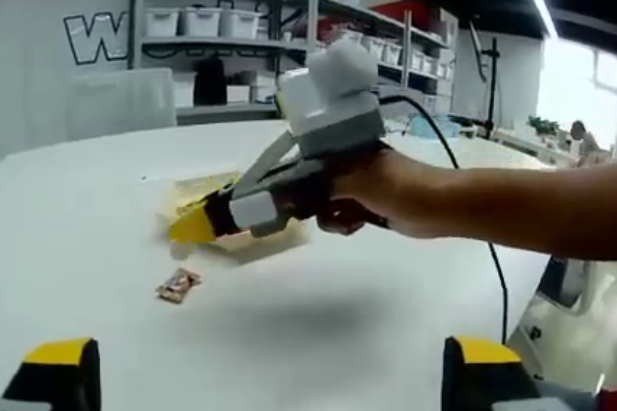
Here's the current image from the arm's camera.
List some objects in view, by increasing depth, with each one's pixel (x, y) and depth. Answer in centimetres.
1. white office chair: [99, 104]; 101.3 cm
2. light blue container: [419, 128]; 127.8 cm
3. white storage bin: [161, 22]; 182.2 cm
4. white storage bin: [199, 22]; 196.2 cm
5. white storage bin: [233, 23]; 208.3 cm
6. white storage bin: [236, 94]; 270.8 cm
7. white storage bin: [374, 45]; 278.1 cm
8. white storage bin: [391, 55]; 297.6 cm

